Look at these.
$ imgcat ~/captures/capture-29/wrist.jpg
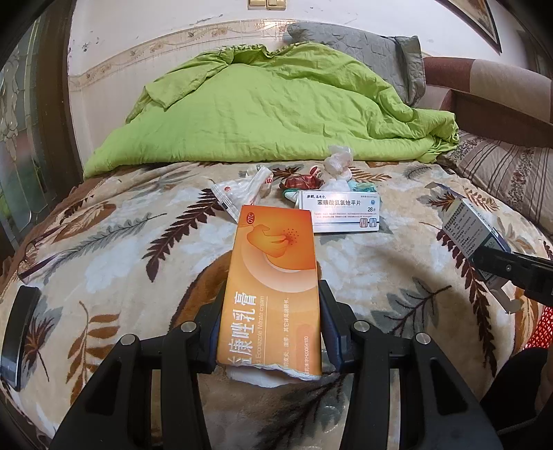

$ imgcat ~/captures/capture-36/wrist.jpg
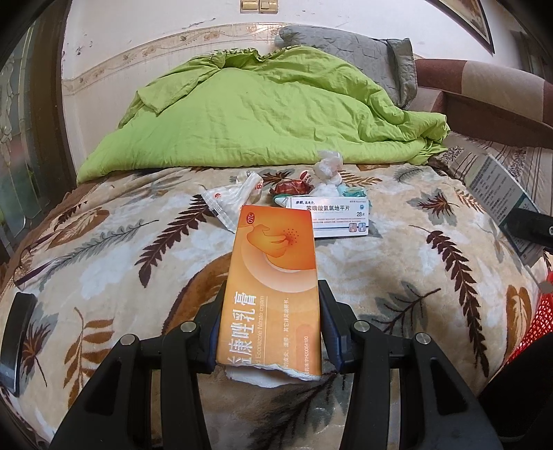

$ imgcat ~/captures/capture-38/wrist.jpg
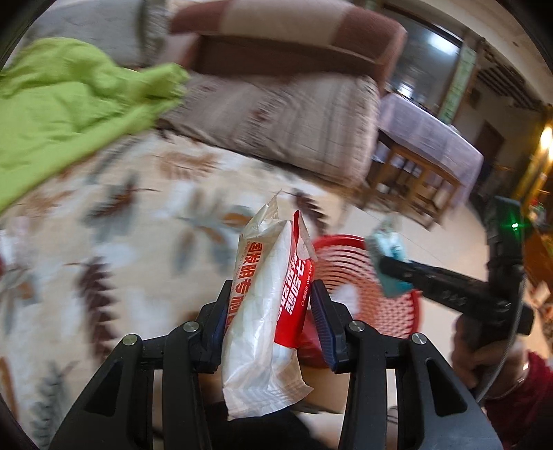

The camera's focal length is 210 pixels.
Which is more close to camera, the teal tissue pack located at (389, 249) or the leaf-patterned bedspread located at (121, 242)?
The teal tissue pack is the nearer one.

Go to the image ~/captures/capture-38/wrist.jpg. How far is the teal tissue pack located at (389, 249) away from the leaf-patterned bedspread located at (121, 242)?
Roughly 340 millimetres.

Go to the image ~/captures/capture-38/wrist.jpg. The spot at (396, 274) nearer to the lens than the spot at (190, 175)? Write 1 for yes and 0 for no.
1

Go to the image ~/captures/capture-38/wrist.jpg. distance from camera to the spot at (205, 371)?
Roughly 64 millimetres.

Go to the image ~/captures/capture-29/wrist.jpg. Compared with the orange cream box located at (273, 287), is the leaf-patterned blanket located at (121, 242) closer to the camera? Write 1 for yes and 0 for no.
0

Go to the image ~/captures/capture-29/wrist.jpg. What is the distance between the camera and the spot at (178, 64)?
I'd say 658 millimetres.

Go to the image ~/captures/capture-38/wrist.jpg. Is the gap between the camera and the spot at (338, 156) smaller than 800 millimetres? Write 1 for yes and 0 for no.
1

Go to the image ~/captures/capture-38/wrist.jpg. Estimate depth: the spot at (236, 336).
Roughly 69 millimetres from the viewpoint.

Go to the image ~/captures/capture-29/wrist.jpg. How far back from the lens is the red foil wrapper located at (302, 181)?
Around 336 millimetres.

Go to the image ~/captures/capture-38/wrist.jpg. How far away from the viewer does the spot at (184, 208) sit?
Somewhere near 315 millimetres.

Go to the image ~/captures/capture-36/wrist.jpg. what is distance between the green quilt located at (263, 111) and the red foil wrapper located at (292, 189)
Straight line: 364 millimetres.

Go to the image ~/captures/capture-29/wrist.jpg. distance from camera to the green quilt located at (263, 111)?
It's roughly 547 millimetres from the lens.

